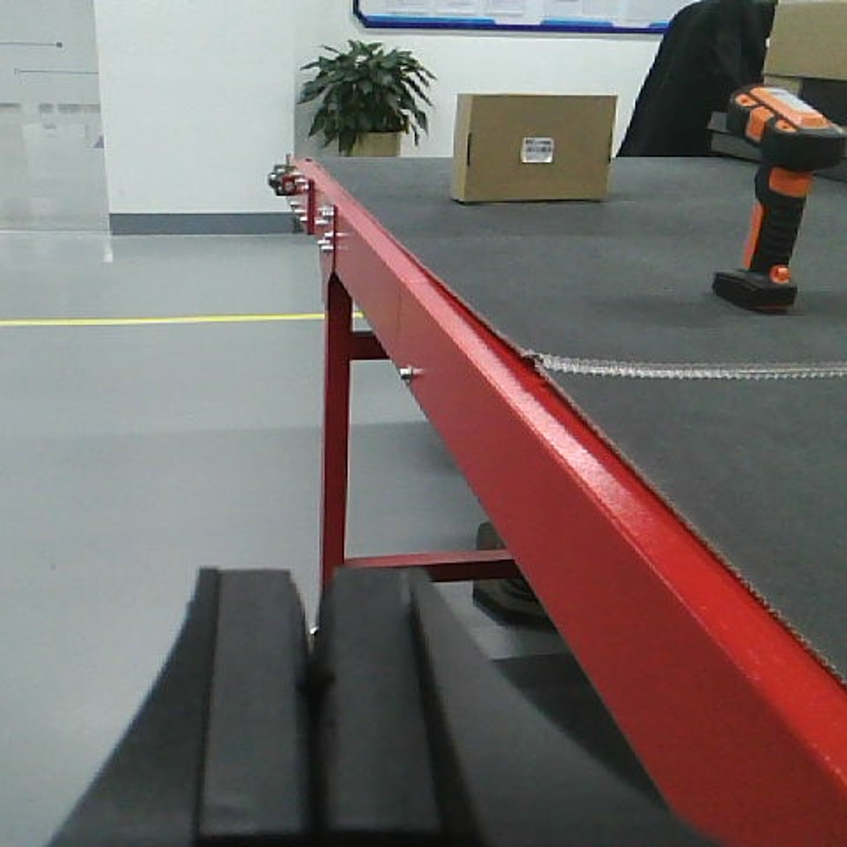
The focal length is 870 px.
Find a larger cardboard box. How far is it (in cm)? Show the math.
Position in the image: (524, 145)
Edges: (454, 147), (610, 150)
Span in the image = √((610 − 454)² + (150 − 147)²) = 156 px
True span ≈ 23.0 cm
Distance = focal length × true span / span in the image = 870 × 23.0 / 156 = 128.3 cm
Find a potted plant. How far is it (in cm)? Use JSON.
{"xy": [371, 87], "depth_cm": 398.3}
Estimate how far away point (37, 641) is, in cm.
147.7
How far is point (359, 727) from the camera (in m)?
0.09
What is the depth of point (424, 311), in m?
0.80
